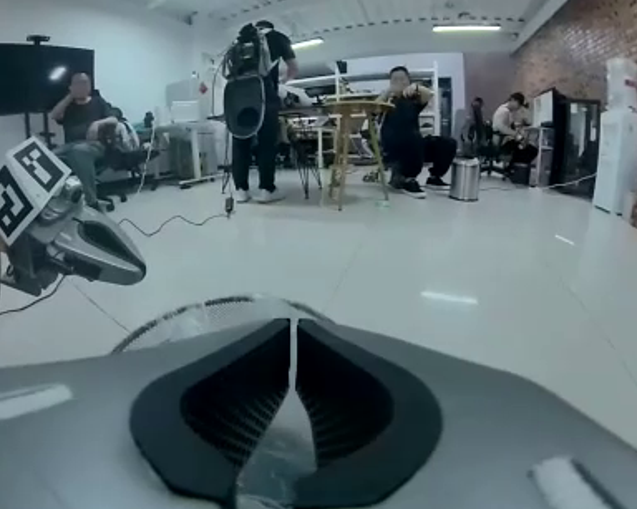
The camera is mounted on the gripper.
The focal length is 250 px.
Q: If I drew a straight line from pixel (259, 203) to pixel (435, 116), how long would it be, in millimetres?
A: They're about 4247 mm apart.
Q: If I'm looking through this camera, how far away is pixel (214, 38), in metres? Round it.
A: Estimated at 3.27 m.
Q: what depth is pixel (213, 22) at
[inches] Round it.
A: 122 in or so.
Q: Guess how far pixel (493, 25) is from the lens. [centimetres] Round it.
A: The depth is 266 cm.
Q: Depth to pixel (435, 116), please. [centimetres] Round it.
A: Its depth is about 421 cm.
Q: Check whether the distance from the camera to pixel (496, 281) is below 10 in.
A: no
